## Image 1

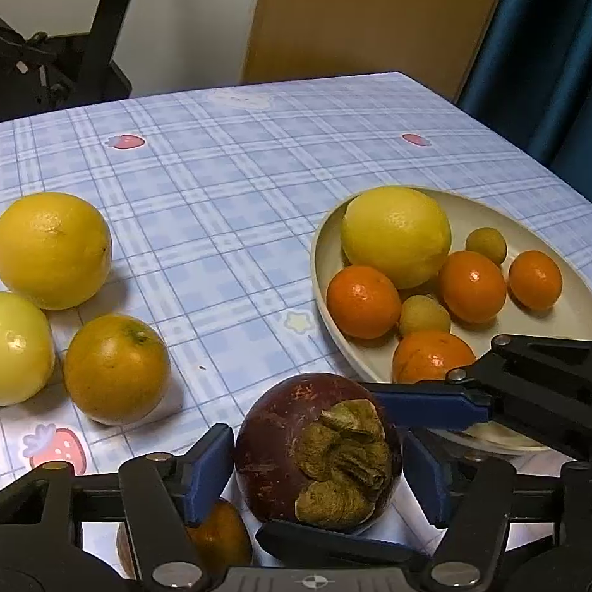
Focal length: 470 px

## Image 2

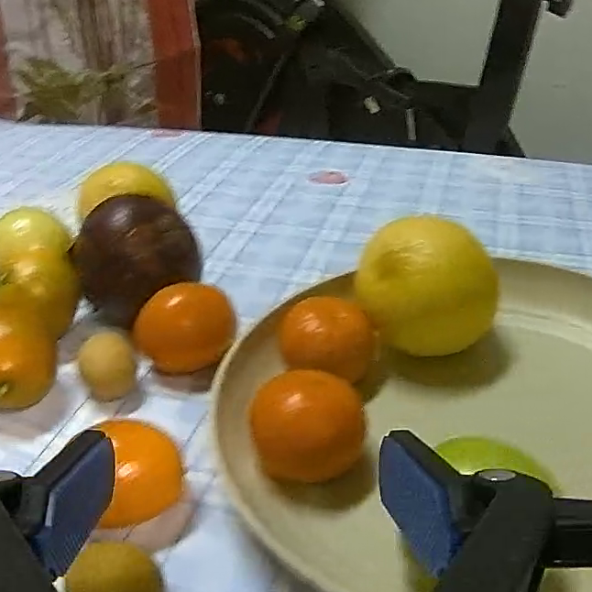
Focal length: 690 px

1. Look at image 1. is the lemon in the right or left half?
left
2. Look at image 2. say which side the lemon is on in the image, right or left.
right
